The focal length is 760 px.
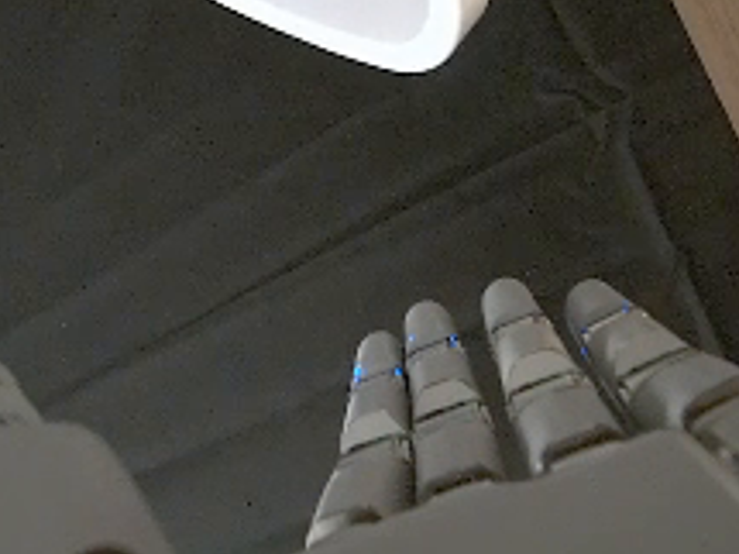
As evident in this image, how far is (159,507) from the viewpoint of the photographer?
64.4 centimetres

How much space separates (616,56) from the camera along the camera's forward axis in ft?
1.989

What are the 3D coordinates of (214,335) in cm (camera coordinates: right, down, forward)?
(-13.5, 4.7, 65.7)

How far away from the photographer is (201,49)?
27.93 inches

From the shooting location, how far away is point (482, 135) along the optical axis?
624 millimetres

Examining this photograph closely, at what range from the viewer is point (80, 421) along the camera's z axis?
67.8 cm

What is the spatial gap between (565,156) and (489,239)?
8.3 centimetres

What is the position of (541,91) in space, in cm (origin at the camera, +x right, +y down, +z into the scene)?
(13.6, -13.6, 61.7)

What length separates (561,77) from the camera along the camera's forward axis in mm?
615

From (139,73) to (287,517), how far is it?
0.402 metres

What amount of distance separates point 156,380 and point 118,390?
0.038 meters

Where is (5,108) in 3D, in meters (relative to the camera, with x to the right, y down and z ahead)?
(-0.366, -0.154, 0.760)

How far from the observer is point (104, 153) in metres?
0.719

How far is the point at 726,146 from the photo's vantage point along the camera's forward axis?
57.7cm

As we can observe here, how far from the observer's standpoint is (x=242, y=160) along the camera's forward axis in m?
0.678

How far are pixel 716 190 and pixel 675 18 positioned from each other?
0.129m
